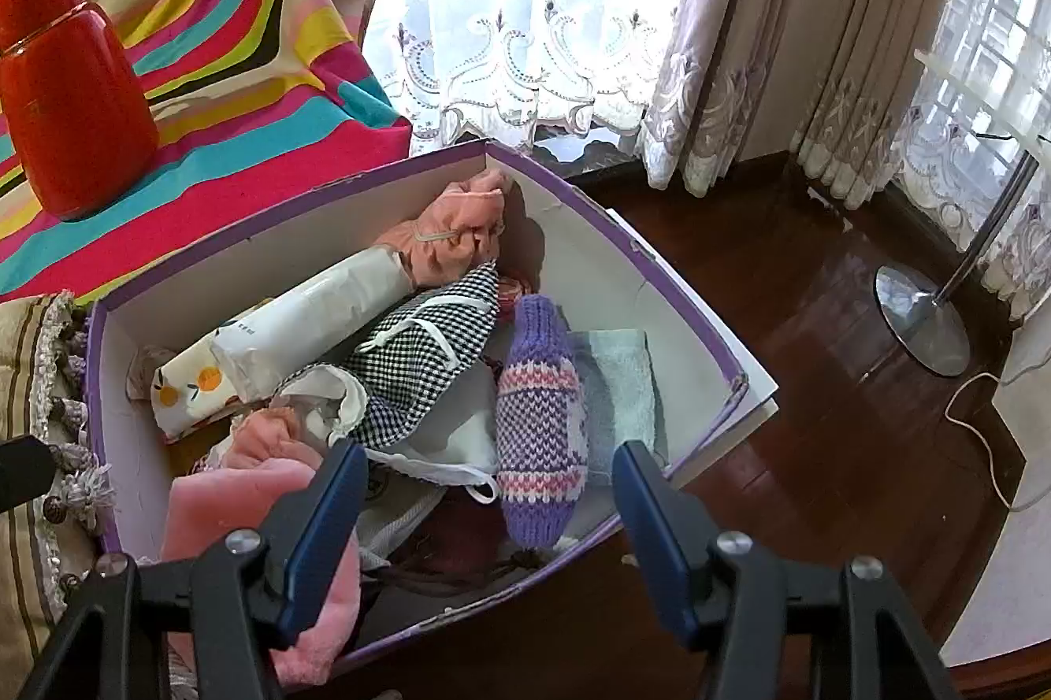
The span of the pink towel located at (454, 235) from edge to edge is 49 mm.
The estimate for the length of the pink towel located at (454, 235) is 74 mm.
Comparing the pink towel located at (454, 235) and the striped cloth located at (240, 32), the smaller distance from the camera belongs to the pink towel.
As far as I can tell, the red container is 262 mm from the camera.
